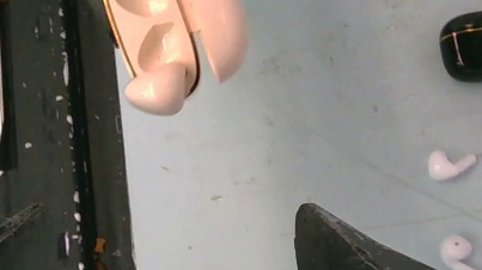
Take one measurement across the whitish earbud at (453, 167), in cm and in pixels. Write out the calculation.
Actual size ≈ 2.3 cm
Endpoints: (429, 164), (467, 169)
Apparent size = √((467 − 429)² + (169 − 164)²) = 38 px
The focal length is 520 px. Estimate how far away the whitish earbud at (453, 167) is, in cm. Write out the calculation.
Distance = focal length × actual size / apparent size = 520 × 2.3 / 38 = 31.5 cm
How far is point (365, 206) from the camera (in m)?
0.32
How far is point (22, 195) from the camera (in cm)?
34.6
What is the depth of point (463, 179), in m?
0.32
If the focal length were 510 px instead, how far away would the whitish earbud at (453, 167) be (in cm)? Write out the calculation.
Distance = focal length × actual size / apparent size = 510 × 2.3 / 38 = 30.9 cm
